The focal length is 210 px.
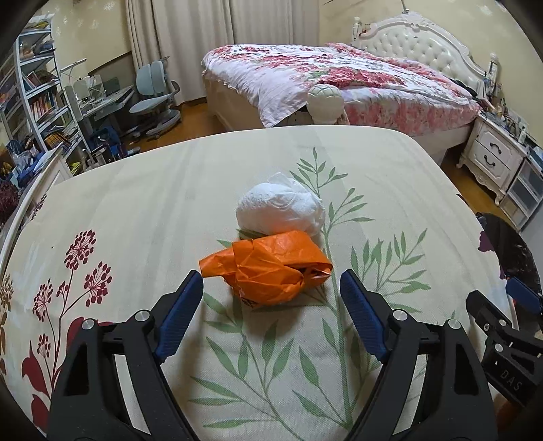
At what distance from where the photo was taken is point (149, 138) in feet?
5.933

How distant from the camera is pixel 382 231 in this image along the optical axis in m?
0.152

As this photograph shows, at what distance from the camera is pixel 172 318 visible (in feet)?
0.242

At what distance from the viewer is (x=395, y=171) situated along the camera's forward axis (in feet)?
0.662

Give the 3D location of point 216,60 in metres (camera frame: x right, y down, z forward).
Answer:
(-0.411, -1.157, 1.166)

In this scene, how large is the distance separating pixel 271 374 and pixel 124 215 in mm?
201

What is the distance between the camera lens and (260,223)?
0.439 ft

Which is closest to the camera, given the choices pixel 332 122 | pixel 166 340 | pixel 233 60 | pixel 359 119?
pixel 166 340

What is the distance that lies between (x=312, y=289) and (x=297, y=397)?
0.069m

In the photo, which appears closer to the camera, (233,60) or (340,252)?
(340,252)

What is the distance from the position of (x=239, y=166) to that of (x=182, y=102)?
2.750 metres

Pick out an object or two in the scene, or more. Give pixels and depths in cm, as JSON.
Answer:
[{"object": "table", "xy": [143, 190], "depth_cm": 20.5}, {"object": "orange bag", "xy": [268, 266], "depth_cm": 9.6}, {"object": "white wad", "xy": [280, 209], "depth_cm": 12.5}]

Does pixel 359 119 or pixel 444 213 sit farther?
pixel 359 119

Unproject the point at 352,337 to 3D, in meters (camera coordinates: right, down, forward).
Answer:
(0.047, 0.069, 0.103)

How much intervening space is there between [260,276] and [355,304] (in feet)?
0.161

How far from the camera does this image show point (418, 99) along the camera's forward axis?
587mm

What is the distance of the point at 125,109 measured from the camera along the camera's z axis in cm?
179.7

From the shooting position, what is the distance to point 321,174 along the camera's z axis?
0.200 m
